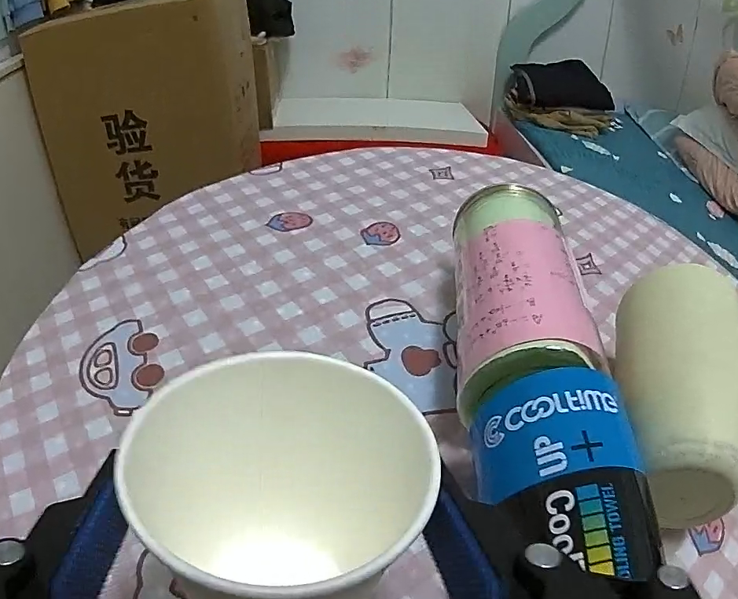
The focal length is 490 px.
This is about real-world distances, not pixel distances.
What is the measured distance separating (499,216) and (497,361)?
95mm

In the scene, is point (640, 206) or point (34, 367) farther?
point (640, 206)

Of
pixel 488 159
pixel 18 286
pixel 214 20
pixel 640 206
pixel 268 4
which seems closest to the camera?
pixel 488 159

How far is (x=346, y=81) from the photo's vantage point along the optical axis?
1.531 meters

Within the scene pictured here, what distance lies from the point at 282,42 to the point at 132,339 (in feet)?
4.798

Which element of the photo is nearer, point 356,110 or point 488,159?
point 488,159

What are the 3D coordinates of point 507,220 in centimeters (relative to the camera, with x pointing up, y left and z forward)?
(4.0, -7.1, 23.8)

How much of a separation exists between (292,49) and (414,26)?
0.410 meters

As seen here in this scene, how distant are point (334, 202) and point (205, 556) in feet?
0.967

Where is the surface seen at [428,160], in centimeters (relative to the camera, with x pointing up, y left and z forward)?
(12.8, -5.8, 43.6)

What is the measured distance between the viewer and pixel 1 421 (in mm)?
191

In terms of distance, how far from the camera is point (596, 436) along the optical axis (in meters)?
0.141

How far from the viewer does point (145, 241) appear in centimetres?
32.0

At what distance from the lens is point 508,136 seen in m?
1.486

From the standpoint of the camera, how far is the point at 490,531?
8.6cm

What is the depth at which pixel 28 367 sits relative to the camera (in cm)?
22.1

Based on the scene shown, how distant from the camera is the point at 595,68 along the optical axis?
1506mm

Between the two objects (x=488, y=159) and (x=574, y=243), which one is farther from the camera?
(x=488, y=159)

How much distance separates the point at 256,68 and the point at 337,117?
297 mm

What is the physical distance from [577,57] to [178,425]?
1839 mm

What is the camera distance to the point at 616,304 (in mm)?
299

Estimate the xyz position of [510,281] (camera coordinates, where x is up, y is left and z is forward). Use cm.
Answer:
(0.8, -6.1, 20.2)

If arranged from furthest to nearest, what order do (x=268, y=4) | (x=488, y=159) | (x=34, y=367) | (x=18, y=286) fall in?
(x=268, y=4) > (x=18, y=286) > (x=488, y=159) > (x=34, y=367)
